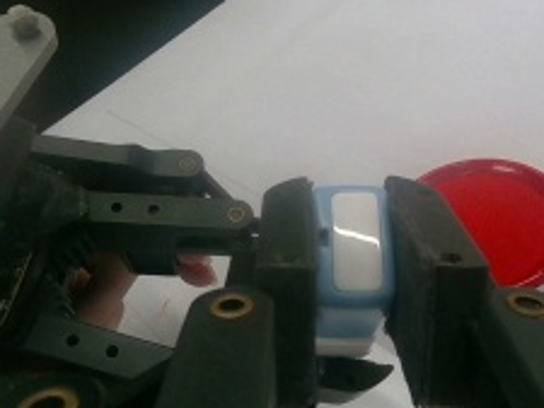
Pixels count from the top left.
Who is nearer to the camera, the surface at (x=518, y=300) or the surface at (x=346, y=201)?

surface at (x=518, y=300)

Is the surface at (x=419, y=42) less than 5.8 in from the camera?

no

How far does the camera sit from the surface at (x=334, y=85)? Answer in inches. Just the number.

13.8

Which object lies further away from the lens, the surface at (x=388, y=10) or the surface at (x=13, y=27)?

surface at (x=388, y=10)

